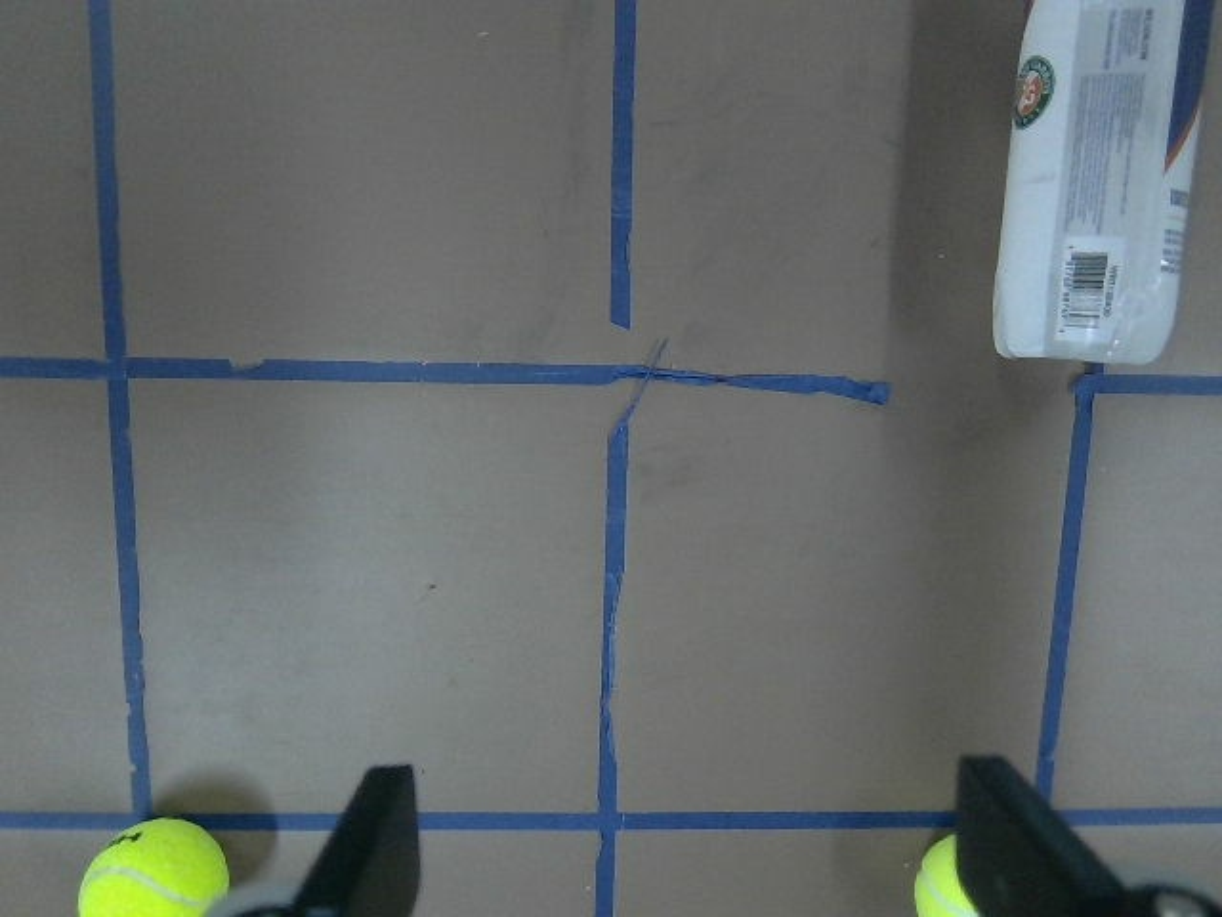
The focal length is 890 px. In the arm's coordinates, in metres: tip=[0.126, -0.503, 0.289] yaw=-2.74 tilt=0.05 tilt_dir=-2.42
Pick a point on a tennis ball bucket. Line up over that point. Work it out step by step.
Tennis ball bucket: pixel (1100, 180)
Where the gripper would land: (617, 526)
Gap right in the picture ~ 0.202 m
Gap up in the picture ~ 0.152 m
Picture right, in the arm's axes = (cos(yaw), sin(yaw)) = (cos(-2.74), sin(-2.74)) = (-0.920, -0.391)
Picture up, in the arm's axes = (-sin(yaw), cos(yaw)) = (0.391, -0.920)
Move = gap right * picture right + gap up * picture up = 0.202 * (-0.920, -0.391) + 0.152 * (0.391, -0.920) = (-0.126, -0.219) m
Goal = tip + move = (0.126, -0.503) + (-0.126, -0.219) = (0.000, -0.722) m
Length of the move = sqrt((-0.126)**2 + (-0.219)**2) = 0.253 m
Already lined up (within 0.02 m)? 0.253 >= 0.02, so no
